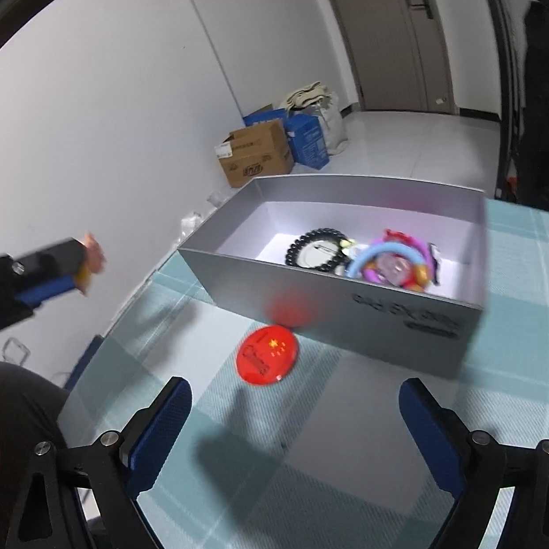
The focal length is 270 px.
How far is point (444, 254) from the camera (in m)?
0.176
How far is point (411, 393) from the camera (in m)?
0.094
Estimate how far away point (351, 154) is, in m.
1.331
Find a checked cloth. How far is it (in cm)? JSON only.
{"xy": [378, 474], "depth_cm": 10.9}
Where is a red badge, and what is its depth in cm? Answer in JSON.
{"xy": [268, 357], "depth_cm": 16.4}
